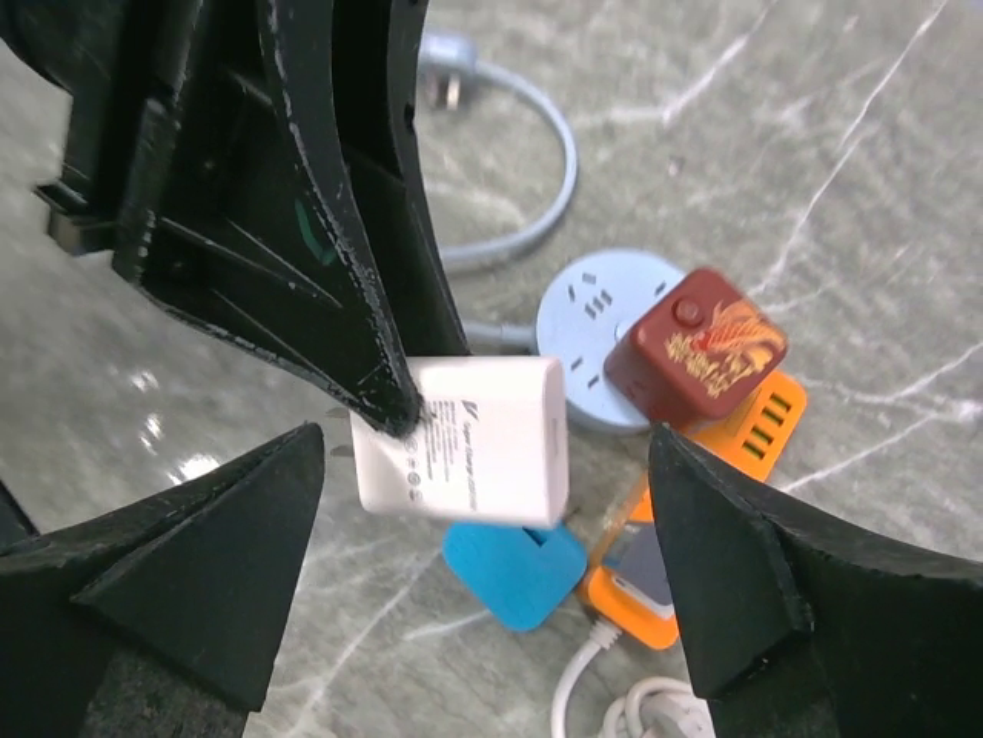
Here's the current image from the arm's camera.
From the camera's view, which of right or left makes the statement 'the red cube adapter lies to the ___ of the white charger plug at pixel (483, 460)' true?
right
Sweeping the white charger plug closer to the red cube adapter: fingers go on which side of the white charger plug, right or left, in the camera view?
left
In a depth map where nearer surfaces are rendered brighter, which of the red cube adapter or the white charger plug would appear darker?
the red cube adapter
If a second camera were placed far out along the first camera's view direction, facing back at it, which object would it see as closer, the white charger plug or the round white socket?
the round white socket
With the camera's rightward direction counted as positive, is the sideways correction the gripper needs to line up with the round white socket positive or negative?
positive
